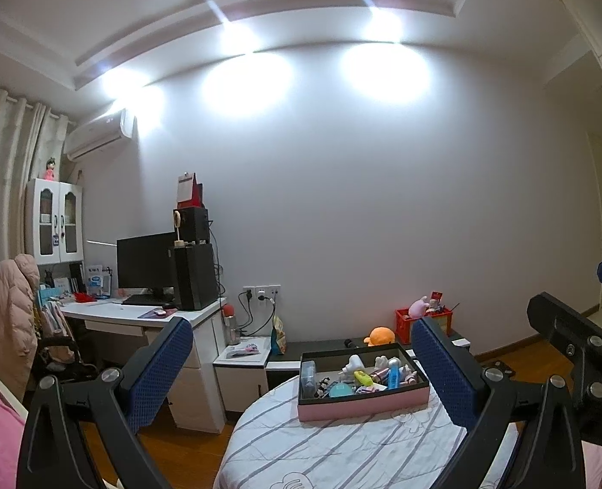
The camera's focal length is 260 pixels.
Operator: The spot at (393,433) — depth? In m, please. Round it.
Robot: About 0.38 m.
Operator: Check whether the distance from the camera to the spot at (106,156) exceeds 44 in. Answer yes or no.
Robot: yes
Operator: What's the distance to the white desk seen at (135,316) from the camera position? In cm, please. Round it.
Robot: Approximately 124 cm.
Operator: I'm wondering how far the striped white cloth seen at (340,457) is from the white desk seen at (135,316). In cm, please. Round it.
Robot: 135 cm or so.
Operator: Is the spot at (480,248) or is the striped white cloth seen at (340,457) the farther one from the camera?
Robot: My answer is the spot at (480,248).
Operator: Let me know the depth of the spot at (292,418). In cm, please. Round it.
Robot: 47 cm from the camera.
